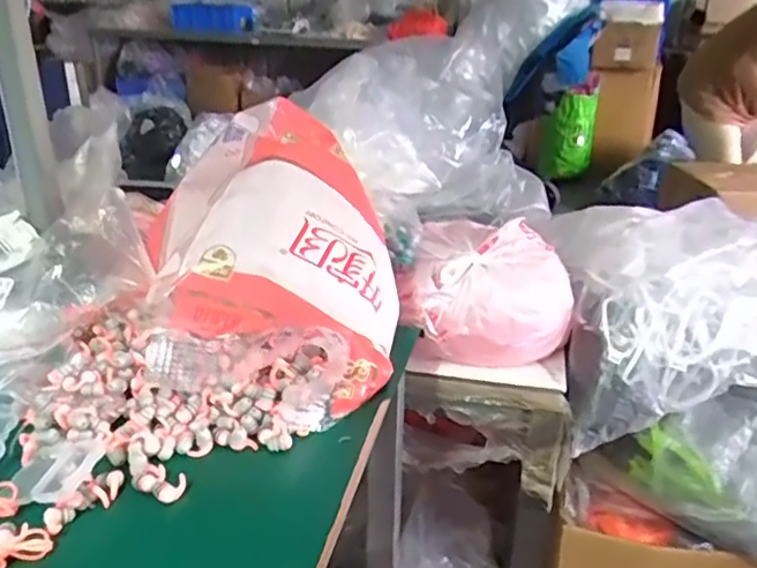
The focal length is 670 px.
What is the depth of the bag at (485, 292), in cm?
85.7
